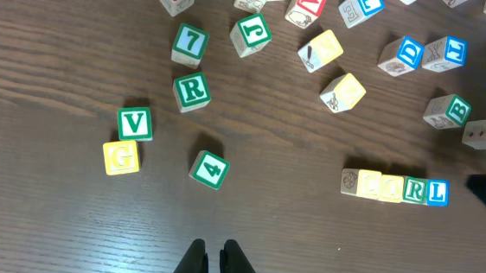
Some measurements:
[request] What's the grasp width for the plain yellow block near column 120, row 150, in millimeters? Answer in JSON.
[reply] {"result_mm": 30}
